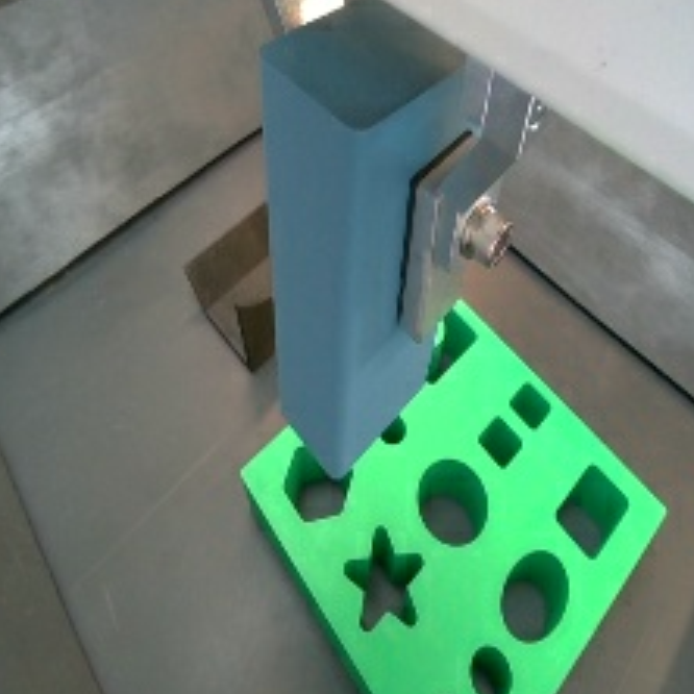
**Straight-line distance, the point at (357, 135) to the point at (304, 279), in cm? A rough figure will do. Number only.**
4

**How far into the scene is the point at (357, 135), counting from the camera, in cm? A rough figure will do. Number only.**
10

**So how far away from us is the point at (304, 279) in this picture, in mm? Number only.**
133

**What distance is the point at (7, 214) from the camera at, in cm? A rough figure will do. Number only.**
51

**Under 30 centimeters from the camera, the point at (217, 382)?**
No

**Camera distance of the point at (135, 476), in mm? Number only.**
428

